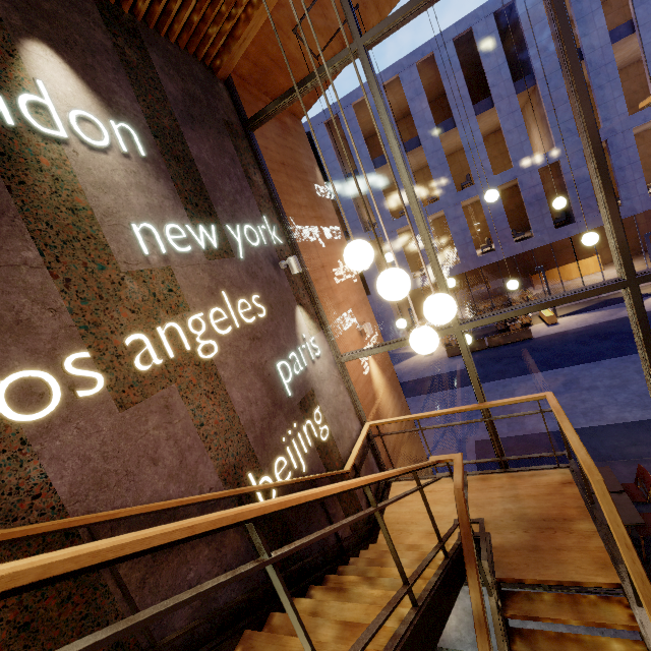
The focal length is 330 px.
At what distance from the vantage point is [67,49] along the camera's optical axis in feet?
9.10

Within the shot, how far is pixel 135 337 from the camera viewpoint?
2547mm

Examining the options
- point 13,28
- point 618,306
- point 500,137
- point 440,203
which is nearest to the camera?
point 13,28

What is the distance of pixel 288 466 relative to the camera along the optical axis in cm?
371

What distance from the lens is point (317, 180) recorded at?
7414 millimetres

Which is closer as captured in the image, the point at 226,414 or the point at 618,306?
the point at 226,414

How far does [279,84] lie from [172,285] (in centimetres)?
529

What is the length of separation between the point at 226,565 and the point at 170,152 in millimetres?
4021

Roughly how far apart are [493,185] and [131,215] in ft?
66.5

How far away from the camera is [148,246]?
291 cm

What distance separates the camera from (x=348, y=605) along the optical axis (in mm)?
2668

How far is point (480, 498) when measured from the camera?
462 centimetres

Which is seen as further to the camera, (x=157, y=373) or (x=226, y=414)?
(x=226, y=414)

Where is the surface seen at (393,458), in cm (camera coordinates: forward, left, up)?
(657, -137, -268)

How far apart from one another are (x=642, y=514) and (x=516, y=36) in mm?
22694

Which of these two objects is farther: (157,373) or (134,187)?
(134,187)

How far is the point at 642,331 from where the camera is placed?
3.92 metres

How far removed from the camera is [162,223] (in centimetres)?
313

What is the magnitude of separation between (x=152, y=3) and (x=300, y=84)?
188 centimetres

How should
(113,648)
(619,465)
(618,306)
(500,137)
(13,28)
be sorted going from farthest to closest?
(500,137)
(618,306)
(619,465)
(13,28)
(113,648)

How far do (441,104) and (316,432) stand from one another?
27.8m

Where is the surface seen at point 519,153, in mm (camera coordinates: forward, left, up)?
(17531, -10437, 9286)

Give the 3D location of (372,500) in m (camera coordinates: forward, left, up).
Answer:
(2.31, -0.34, -1.25)
